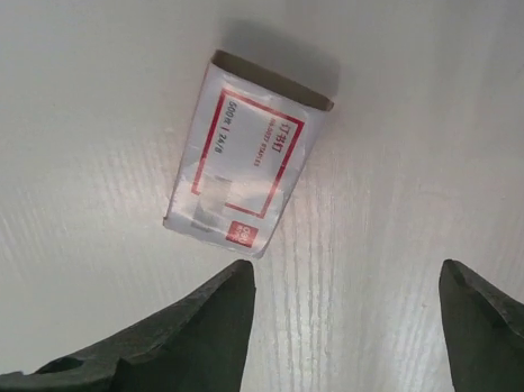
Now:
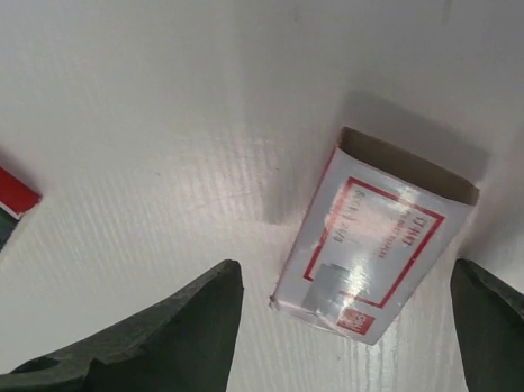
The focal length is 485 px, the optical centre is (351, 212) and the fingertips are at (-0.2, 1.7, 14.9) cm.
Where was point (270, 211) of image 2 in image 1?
[155, 127]
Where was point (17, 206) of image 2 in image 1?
out of view
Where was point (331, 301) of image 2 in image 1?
[218, 215]
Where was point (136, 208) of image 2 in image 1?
[31, 141]
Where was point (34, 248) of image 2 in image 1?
out of view
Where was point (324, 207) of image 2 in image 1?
[204, 121]
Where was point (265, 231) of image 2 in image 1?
[153, 148]
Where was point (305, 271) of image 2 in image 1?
[192, 185]
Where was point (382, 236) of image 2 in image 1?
[256, 144]
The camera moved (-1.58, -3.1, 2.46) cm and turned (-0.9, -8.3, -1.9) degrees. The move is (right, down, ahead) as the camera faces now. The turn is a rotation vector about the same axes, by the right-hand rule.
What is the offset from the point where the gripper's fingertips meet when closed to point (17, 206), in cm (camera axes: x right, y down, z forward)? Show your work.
Same point in image 1: out of view, so can't triangulate
Estimated depth ~ 16.7 cm
Right of the camera ~ -11.7 cm
Down from the camera ~ -0.2 cm
From the fingertips = (right, down, depth) - fingertips = (-11.7, -0.2, 16.7) - (-0.2, 1.7, 14.9) = (-11.5, -1.9, 1.8) cm
Between the fingers? no
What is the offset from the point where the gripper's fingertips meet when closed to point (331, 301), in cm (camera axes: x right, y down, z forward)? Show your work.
Same point in image 1: (218, 215)
Lens distortion: small
Without the rotation = (218, 215) rotated by (0.9, 8.3, 1.9) degrees = (291, 204)
Parallax in y = 204 - 301 = -97 px
Pixels from centre = 204 - 212 = -8 px
Depth = (focal length * move down - pixels from centre * move ahead) / parallax = (485 * (-3.1) - (-8) * 2.46) / (-97) = (-1503.5 - (-19.68)) / (-97) = -1483.82 / (-97) = 15.3 cm
Right of the camera = (x - centre x) * depth / focal length = (331 - 351) * 15.3 / 485 = -0.6 cm
Down from the camera = (y - centre y) * depth / focal length = (301 - 212) * 15.3 / 485 = 2.8 cm
From the fingertips = (right, down, depth) - fingertips = (-0.6, 2.8, 15.3) - (-0.2, 1.7, 14.9) = (-0.4, 1.1, 0.4) cm
Between the fingers? yes
